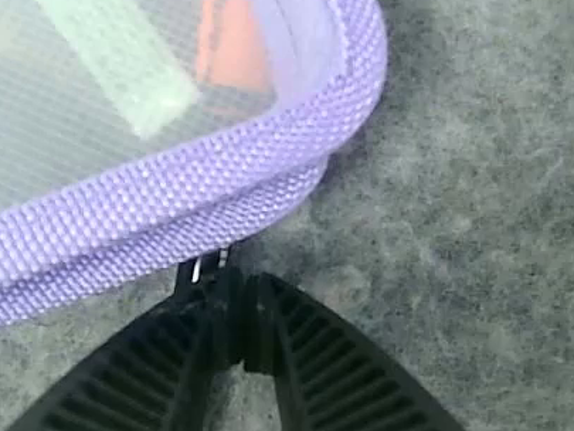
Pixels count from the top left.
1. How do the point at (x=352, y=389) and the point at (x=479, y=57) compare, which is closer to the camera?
point at (x=352, y=389)
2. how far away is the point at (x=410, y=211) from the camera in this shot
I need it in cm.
13.9
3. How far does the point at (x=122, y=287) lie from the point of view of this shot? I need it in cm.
13.9
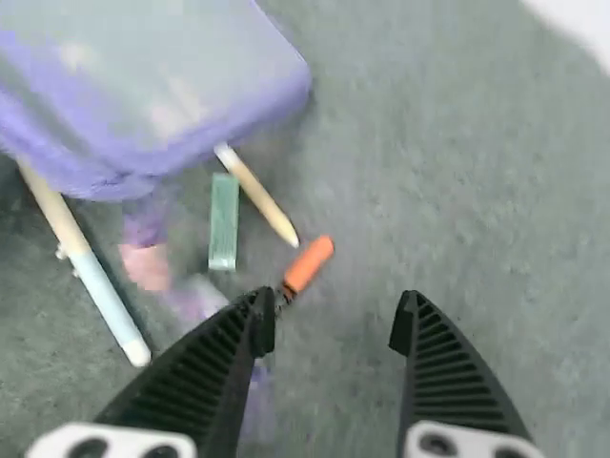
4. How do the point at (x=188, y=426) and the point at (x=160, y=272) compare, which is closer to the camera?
point at (x=188, y=426)
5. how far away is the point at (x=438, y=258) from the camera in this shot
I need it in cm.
31.3
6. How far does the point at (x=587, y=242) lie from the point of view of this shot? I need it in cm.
35.6
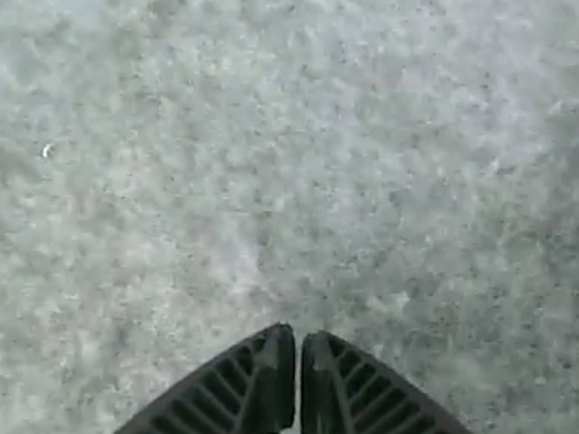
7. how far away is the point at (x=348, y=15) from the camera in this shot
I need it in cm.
14.7
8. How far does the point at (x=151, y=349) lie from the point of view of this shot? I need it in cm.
14.1
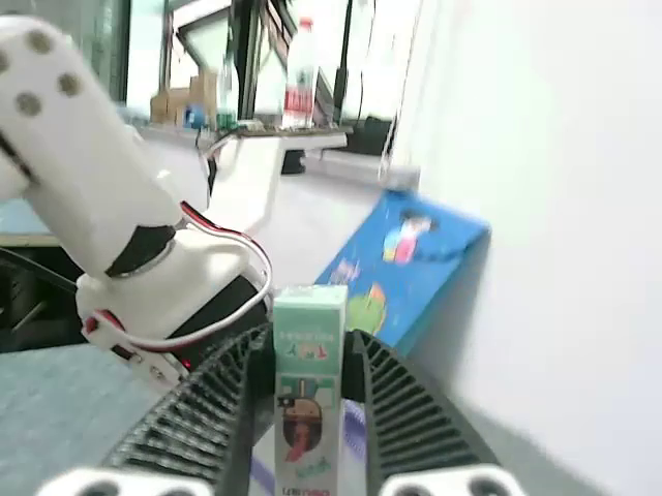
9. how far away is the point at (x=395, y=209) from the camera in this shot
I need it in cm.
65.7
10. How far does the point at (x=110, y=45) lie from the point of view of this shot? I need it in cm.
246.5
